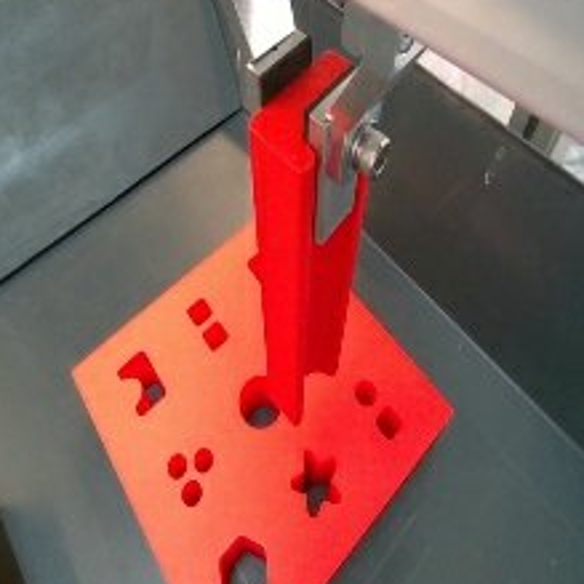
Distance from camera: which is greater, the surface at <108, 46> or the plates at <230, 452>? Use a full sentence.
Given the surface at <108, 46> and the plates at <230, 452>, the farther one from the lens is the surface at <108, 46>.
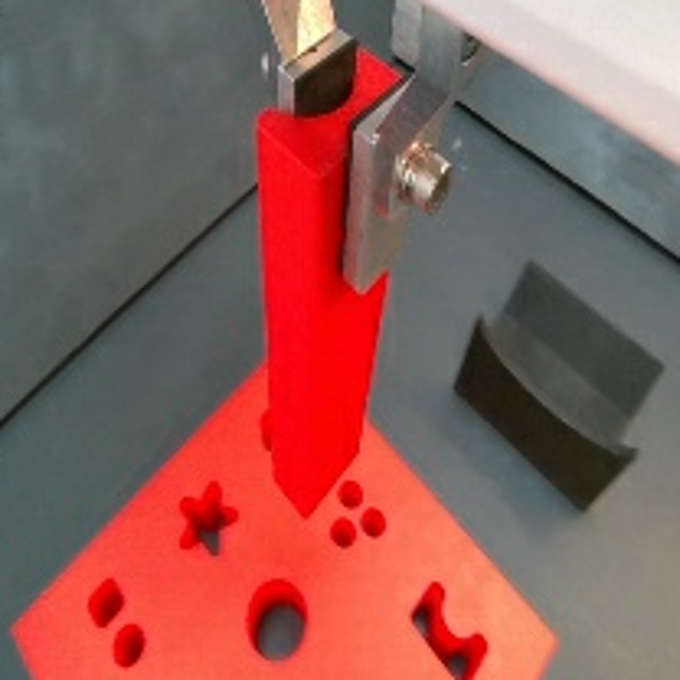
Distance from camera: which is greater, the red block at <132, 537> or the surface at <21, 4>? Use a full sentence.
Given the red block at <132, 537> and the surface at <21, 4>, the farther one from the lens is the surface at <21, 4>.
